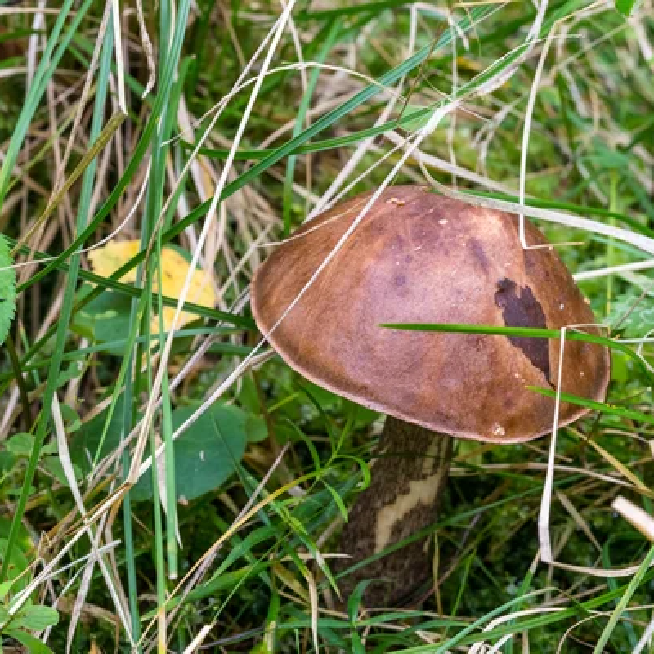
In reality, the mushroom is 9.8 centimetres wide.
Of the mushroom and the green leaf seen at (203, 450), the camera is closer to the mushroom.
Width-wise, the mushroom stem seen at (396, 512) comes in at 2.2 centimetres.
In reality, the yellow leaf seen at (167, 278) is 2.6 centimetres wide.
The depth at the mushroom stem seen at (396, 512) is 41.0 centimetres.
